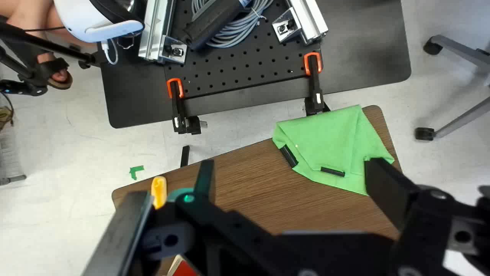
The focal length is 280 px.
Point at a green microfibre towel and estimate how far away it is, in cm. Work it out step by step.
Pixel: (332, 140)
Opposite edges: (311, 116), (362, 194)
Size in pixels = sqrt((362 - 311)^2 + (194 - 116)^2) = 93 px
Real size ≈ 19.4 cm
Distance = focal length * real size / size in pixels = 280 * 19.4 / 93 = 58.4 cm
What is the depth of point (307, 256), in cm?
7.7
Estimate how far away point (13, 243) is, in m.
1.513
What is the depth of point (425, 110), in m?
1.198
